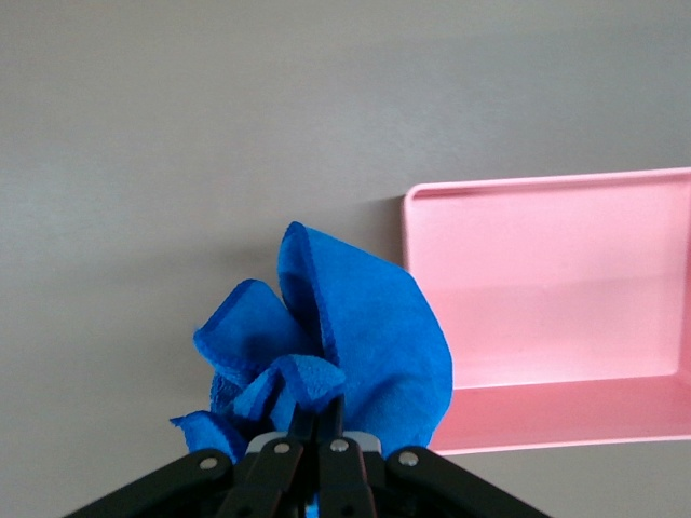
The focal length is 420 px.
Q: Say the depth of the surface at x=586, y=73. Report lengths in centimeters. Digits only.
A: 41.3
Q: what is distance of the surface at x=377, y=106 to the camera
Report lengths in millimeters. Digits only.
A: 418
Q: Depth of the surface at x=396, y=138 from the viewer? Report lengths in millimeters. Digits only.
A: 423
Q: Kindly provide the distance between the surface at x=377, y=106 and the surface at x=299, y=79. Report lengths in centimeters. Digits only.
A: 8.2
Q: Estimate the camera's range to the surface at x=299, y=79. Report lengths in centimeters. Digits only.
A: 41.3
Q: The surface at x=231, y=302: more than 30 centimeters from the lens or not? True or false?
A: False.
